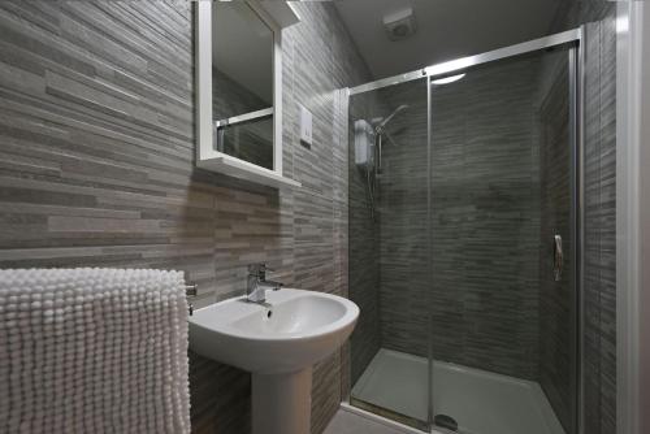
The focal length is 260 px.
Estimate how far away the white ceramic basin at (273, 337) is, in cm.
60.3
